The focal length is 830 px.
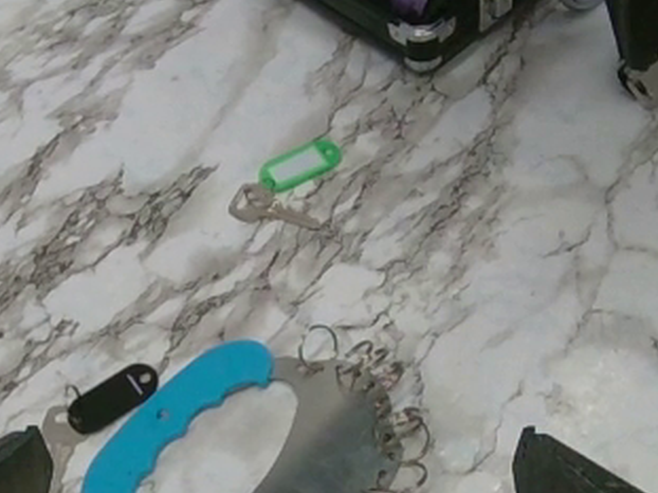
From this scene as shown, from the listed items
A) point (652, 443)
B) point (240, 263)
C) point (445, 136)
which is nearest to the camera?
point (652, 443)

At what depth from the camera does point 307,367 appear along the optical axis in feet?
1.323

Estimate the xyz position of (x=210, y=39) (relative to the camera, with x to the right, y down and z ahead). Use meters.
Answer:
(-0.077, -0.133, 0.554)

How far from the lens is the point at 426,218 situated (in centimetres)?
45.1

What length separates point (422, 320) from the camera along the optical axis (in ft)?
1.361

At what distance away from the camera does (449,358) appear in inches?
15.76

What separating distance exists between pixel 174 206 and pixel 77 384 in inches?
4.63

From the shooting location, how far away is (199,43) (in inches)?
21.81

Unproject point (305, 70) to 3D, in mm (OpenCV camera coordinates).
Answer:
(-14, -107, 527)

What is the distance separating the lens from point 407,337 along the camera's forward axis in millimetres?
410

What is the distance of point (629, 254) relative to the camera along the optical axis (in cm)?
42.4

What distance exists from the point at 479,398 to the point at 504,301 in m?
0.055

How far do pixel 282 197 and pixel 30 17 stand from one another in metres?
0.252

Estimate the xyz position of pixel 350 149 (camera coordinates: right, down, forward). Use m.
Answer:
(0.012, -0.055, 0.486)

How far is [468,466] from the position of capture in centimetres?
36.8

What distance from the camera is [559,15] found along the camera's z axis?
20.91 inches

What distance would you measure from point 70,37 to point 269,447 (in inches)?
13.14

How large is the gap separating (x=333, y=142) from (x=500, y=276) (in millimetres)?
130

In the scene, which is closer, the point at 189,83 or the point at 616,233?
the point at 616,233

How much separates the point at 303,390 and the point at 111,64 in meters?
0.274

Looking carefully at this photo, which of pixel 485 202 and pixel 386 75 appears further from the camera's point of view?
pixel 386 75

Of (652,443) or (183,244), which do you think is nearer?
(652,443)

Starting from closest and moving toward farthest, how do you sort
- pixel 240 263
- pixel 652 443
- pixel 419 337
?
pixel 652 443 < pixel 419 337 < pixel 240 263
